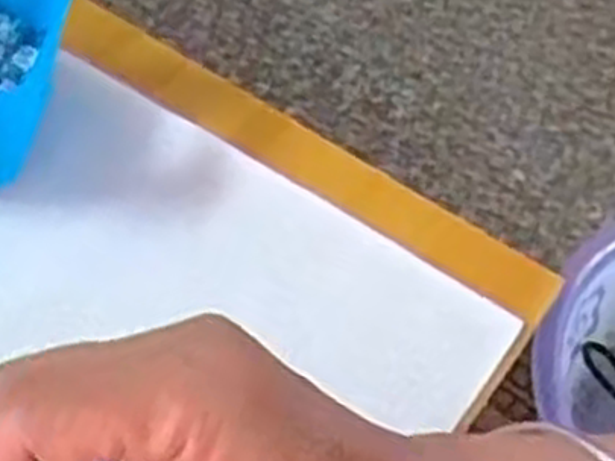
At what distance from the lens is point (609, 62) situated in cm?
129.1

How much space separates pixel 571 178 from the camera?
3.954 feet

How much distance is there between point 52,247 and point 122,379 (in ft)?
0.79

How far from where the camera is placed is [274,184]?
0.49 meters

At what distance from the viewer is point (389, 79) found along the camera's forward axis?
1.27 meters

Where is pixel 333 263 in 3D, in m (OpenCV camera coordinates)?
(0.011, 0.014, 0.473)

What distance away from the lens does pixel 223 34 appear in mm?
1327

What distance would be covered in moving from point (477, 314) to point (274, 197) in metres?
0.10

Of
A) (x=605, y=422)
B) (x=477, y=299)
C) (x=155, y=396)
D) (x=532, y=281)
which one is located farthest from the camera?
(x=605, y=422)

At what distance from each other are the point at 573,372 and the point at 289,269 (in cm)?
35.0

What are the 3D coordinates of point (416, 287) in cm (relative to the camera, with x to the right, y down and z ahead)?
(4.6, 2.4, 46.7)

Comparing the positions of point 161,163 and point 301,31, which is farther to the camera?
point 301,31

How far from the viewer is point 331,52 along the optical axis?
1293mm

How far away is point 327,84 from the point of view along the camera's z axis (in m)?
1.26

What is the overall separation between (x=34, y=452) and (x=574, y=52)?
116.6cm

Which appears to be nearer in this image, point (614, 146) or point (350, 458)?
point (350, 458)

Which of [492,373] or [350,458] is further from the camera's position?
[492,373]

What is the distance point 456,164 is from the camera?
121.6cm

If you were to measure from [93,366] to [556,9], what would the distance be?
1.19 meters

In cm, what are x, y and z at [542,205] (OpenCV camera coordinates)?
(25.3, -2.8, 119.3)

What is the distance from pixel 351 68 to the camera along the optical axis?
4.200 ft

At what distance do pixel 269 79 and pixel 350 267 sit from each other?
32.92 inches

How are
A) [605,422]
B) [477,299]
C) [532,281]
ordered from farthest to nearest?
1. [605,422]
2. [532,281]
3. [477,299]
